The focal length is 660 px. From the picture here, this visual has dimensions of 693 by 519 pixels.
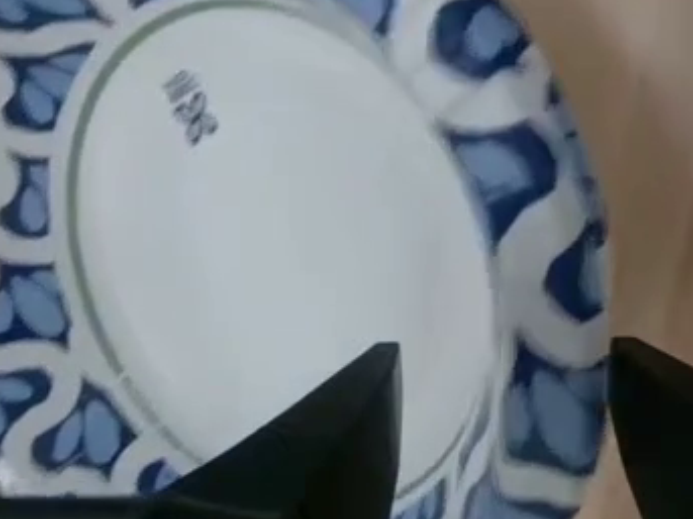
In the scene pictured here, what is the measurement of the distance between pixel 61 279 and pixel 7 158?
0.113ft

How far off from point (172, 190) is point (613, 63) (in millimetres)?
115

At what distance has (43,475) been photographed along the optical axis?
0.598 ft

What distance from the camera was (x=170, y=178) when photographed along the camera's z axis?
18.0cm

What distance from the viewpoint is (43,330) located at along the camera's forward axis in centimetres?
18.9

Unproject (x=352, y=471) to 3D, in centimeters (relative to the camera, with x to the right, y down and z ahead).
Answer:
(0.1, 2.4, 7.4)

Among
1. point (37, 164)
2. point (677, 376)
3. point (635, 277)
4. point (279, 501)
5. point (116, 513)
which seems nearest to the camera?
point (116, 513)

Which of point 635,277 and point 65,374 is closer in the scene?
point 635,277

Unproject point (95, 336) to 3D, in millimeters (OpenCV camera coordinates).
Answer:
(-69, 21, 194)

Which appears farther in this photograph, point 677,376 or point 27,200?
point 27,200

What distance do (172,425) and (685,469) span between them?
15.0 centimetres

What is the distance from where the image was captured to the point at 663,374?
0.272 ft

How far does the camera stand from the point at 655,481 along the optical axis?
8.2 centimetres

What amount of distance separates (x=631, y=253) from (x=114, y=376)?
143 millimetres

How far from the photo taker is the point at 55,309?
190 mm

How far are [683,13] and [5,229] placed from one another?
170 mm

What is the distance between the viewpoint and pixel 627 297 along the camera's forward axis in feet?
0.458

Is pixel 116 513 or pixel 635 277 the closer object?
pixel 116 513

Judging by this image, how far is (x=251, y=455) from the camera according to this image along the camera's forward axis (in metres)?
0.069

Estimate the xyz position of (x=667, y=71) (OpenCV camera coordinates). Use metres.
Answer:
(0.065, -0.038, 0.124)

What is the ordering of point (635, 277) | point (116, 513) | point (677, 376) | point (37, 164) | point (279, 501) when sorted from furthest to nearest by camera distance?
1. point (37, 164)
2. point (635, 277)
3. point (677, 376)
4. point (279, 501)
5. point (116, 513)

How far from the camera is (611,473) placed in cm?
15.3

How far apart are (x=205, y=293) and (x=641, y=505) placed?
12.9 centimetres
